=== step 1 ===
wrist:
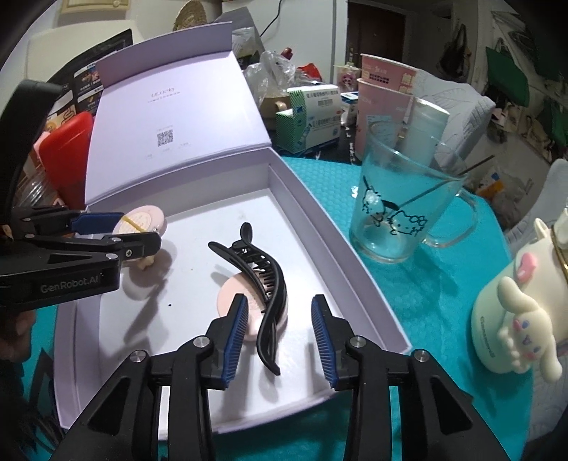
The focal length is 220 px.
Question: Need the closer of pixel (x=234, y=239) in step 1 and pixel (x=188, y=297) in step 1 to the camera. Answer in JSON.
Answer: {"estimate": "pixel (x=188, y=297) in step 1"}

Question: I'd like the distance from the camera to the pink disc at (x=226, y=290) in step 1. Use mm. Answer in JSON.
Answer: {"estimate_mm": 148}

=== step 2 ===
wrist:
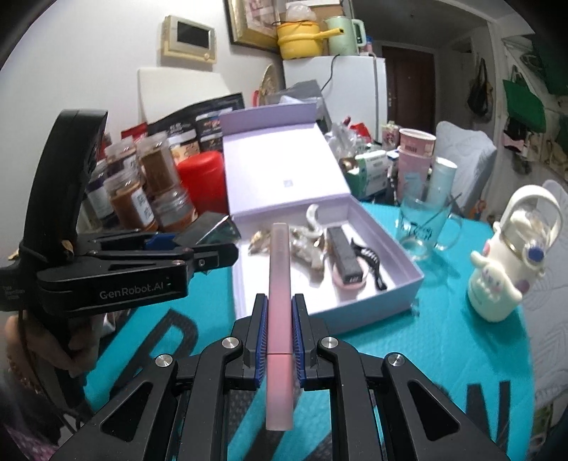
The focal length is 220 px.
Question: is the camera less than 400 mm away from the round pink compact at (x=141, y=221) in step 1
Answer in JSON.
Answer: {"estimate": true}

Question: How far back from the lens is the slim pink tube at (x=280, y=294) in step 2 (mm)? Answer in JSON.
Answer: {"estimate_mm": 116}

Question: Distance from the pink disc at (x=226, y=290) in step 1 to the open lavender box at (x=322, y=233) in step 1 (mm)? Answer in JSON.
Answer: {"estimate_mm": 81}

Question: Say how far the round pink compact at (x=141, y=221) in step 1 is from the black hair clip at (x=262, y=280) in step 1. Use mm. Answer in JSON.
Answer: {"estimate_mm": 119}

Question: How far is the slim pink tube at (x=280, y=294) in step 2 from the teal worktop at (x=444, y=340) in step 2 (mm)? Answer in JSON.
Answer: {"estimate_mm": 242}

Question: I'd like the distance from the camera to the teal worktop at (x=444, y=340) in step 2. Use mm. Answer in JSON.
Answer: {"estimate_mm": 197}

